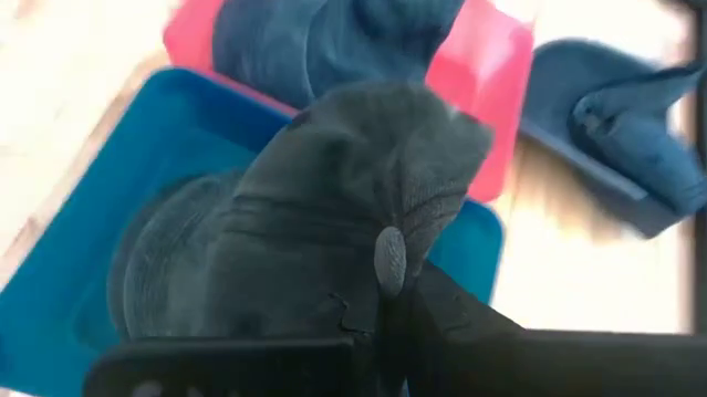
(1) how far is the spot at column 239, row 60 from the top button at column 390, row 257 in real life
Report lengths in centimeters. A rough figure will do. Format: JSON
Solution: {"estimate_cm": 24}
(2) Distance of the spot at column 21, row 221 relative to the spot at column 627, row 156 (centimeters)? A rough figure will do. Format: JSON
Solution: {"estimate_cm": 50}
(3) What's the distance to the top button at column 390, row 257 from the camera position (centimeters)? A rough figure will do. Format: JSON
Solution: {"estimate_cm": 9}
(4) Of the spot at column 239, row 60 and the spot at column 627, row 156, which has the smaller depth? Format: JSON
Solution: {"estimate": "spot at column 239, row 60"}
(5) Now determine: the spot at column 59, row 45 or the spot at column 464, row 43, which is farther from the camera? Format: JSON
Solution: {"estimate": "spot at column 464, row 43"}
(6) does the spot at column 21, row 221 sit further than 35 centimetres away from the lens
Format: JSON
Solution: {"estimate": false}
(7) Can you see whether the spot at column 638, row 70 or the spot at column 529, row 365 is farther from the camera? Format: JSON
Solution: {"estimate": "spot at column 638, row 70"}
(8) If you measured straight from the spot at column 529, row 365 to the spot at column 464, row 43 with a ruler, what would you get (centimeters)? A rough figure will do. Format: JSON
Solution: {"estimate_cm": 38}
